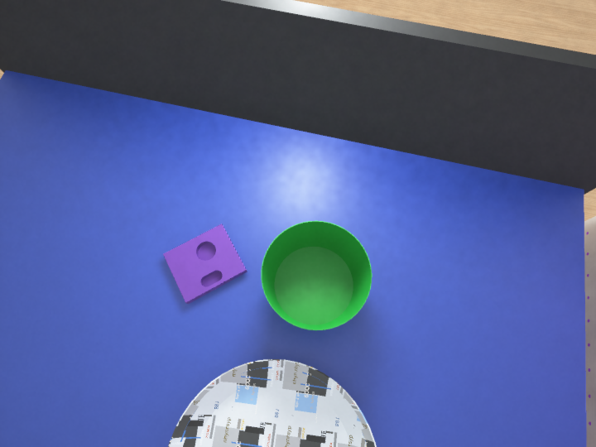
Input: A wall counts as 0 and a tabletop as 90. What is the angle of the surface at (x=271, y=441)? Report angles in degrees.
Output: 90
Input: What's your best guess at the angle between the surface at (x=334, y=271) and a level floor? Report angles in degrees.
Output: 0
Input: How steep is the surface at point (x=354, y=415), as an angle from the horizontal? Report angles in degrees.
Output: 50
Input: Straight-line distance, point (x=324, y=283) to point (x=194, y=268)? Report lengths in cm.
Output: 20.1
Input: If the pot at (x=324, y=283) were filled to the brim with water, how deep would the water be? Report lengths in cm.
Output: 8.5
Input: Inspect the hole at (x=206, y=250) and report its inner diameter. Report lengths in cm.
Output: 3.1
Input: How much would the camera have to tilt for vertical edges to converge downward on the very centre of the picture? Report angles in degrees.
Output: 19
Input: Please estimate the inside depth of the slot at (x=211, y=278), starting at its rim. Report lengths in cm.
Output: 1.1
